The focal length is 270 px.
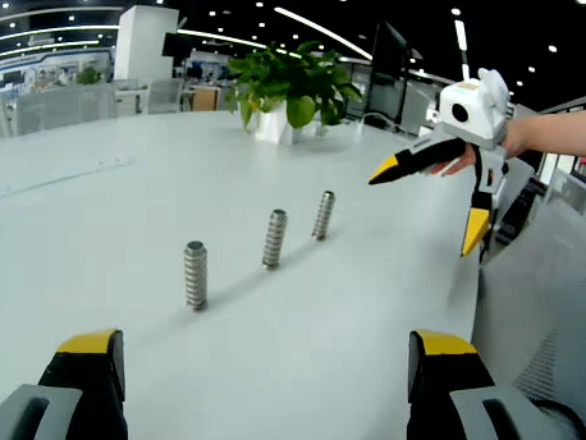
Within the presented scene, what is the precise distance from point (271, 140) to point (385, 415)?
69.3cm

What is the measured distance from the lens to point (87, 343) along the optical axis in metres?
0.07

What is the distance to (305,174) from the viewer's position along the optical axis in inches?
20.47

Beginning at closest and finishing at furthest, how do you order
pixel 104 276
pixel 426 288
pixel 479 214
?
pixel 104 276
pixel 479 214
pixel 426 288

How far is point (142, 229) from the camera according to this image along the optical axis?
10.36 inches

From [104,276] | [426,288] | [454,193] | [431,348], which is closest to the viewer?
[431,348]

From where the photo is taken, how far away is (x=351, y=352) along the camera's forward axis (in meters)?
0.18

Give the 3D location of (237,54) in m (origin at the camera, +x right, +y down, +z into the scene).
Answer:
(-1.165, -3.781, 5.258)

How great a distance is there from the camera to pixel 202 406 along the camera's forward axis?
0.404 ft

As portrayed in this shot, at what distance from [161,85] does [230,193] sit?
2923mm

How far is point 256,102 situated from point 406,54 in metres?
1.75

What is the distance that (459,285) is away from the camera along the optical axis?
27.5 cm

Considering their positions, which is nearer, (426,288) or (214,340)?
(214,340)

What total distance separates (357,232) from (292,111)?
0.40 meters

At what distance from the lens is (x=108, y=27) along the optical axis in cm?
346.1

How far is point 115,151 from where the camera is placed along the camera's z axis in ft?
1.60

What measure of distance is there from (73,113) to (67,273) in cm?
92.6

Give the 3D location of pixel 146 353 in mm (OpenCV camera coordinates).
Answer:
(-93, 89, 143)

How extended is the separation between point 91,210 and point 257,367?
0.28 metres

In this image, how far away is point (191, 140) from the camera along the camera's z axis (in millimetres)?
640

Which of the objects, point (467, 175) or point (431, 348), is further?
point (467, 175)

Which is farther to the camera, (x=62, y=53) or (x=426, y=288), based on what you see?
(x=62, y=53)

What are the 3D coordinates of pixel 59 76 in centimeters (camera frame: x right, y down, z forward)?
(-438.3, -282.9, 318.1)
